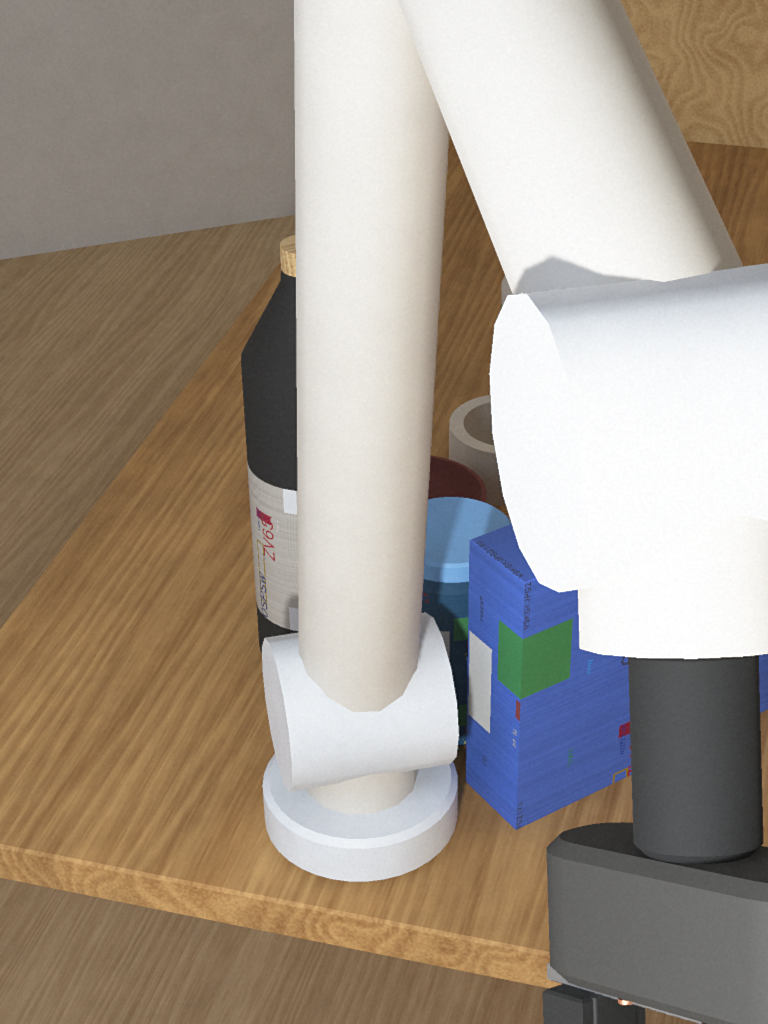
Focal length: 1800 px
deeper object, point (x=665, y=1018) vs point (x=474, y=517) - point (x=665, y=1018)
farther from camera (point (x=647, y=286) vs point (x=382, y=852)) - point (x=382, y=852)
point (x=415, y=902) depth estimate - 1.082 m
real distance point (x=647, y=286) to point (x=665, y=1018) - 1.686 m
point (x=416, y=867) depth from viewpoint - 1.100 m
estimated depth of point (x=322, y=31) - 0.765 m
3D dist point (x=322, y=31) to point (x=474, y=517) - 0.457 m
